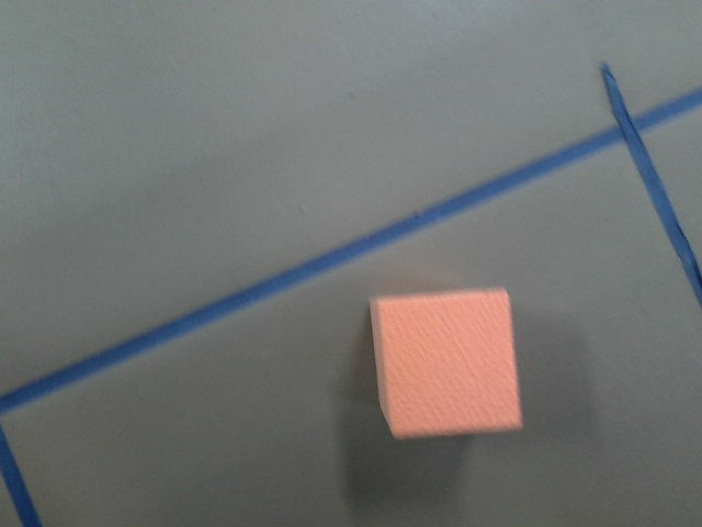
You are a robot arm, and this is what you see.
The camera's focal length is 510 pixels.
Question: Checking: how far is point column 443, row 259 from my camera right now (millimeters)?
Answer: It's 294 mm away.

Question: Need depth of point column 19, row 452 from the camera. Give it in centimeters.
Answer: Approximately 28.3 cm.

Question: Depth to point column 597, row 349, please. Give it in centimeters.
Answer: 29.4 cm.

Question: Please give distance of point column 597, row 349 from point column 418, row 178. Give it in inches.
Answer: They're about 5.6 in apart.

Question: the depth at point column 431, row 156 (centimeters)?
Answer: Depth: 29.6 cm.

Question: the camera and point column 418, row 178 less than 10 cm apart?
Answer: no

